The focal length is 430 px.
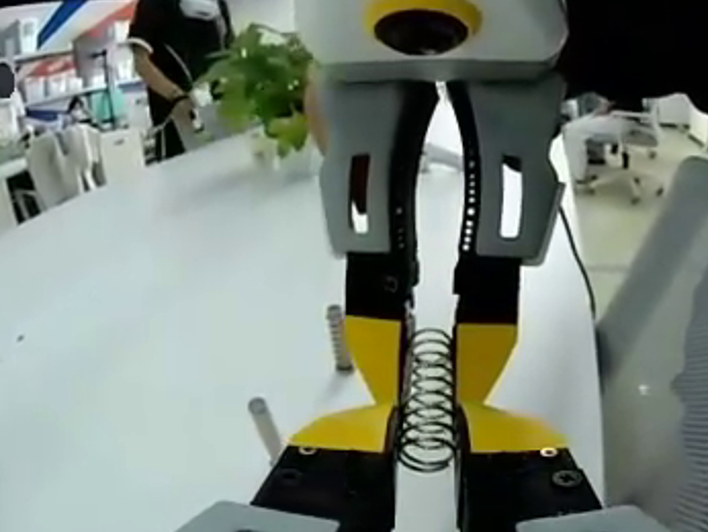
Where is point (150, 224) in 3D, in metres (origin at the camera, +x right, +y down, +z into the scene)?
(-0.384, -0.064, 0.746)

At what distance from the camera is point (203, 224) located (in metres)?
0.709

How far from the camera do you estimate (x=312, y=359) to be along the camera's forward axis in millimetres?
360

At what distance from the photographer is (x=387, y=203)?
5.60 inches

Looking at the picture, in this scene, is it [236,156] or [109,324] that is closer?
[109,324]

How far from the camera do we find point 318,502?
7.0 cm

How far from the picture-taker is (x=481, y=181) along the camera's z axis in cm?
13.3

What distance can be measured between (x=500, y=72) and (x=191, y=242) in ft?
1.950

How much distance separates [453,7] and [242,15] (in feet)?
19.979

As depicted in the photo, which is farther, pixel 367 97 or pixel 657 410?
pixel 657 410

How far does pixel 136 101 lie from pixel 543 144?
14.825 ft

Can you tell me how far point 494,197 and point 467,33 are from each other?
0.059m

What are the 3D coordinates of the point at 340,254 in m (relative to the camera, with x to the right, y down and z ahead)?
(-0.005, -0.004, 0.149)

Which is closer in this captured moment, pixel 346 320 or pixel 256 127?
pixel 346 320

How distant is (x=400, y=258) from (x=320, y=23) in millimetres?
80

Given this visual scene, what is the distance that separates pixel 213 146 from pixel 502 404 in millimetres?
1429

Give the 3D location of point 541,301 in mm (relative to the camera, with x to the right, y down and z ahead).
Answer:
(175, 38, 384)

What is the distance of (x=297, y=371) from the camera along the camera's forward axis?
1.140 ft

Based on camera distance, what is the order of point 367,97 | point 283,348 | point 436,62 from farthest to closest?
point 283,348
point 367,97
point 436,62

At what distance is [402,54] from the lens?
0.108 metres

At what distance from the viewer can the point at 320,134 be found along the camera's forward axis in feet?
0.497

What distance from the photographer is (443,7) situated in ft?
0.263

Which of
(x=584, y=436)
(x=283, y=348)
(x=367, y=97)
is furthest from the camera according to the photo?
(x=283, y=348)
